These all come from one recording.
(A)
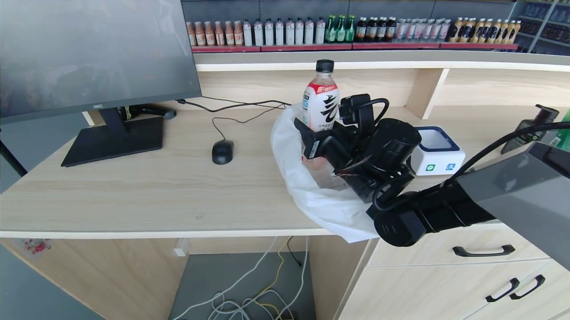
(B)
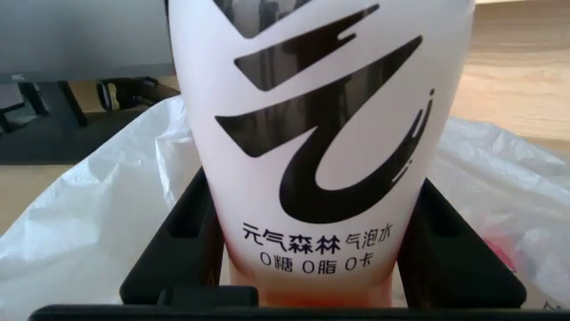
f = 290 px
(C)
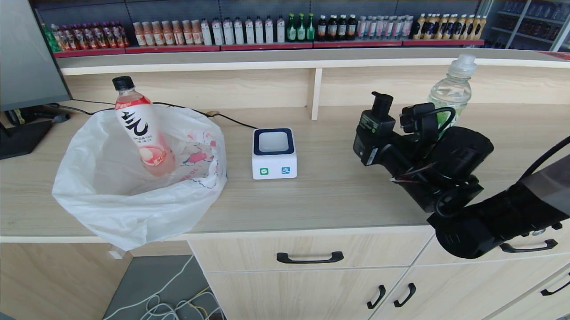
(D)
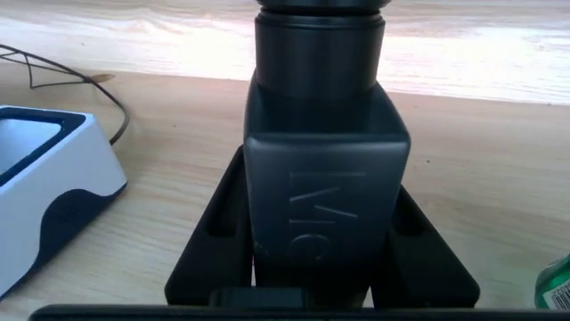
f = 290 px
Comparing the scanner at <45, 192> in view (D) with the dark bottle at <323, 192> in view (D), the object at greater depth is the scanner.
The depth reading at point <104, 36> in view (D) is 488 millimeters.
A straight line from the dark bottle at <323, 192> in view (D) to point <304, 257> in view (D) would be 22 millimeters long.
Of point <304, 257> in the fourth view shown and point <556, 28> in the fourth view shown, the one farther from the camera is point <556, 28> in the fourth view shown.
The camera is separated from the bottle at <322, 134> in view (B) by 59 millimeters.
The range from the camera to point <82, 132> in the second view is 505 millimeters.
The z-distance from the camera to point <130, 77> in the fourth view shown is 489 millimeters.
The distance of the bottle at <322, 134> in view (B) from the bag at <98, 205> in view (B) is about 76 millimeters.
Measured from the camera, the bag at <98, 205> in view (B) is 91 millimeters away.
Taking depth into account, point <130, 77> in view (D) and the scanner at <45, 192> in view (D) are 374 millimeters apart.
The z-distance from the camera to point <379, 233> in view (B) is 75 millimeters.
